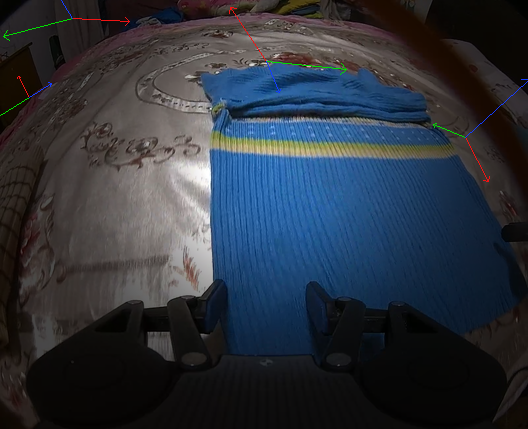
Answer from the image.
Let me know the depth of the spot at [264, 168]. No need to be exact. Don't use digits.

two hundred sixteen millimetres

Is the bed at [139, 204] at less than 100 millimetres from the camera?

no

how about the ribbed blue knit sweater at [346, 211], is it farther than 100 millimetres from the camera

yes

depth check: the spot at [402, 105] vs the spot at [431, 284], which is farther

the spot at [402, 105]

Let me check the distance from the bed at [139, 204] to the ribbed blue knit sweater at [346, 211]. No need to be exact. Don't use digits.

one hundred eighty-one millimetres

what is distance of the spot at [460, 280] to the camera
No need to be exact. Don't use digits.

one hundred seventy-two millimetres

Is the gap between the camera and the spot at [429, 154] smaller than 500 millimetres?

yes

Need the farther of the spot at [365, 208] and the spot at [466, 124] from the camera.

the spot at [466, 124]

